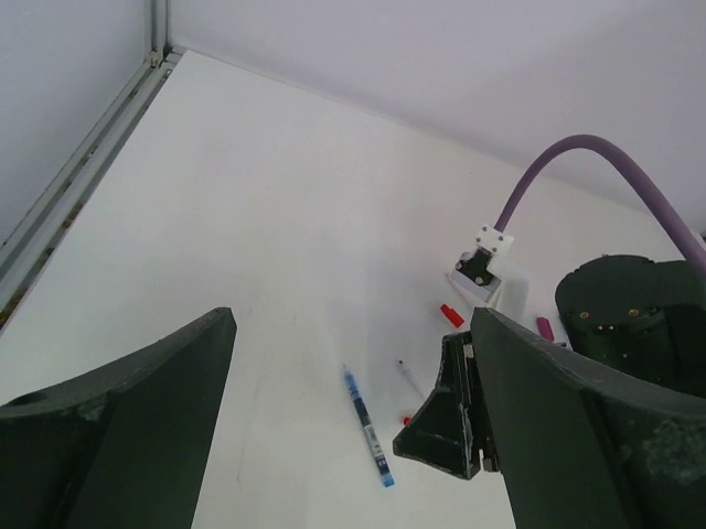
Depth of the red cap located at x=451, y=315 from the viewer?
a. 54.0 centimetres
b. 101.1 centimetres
a
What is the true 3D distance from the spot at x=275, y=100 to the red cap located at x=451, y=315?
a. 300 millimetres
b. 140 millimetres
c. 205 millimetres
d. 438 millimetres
d
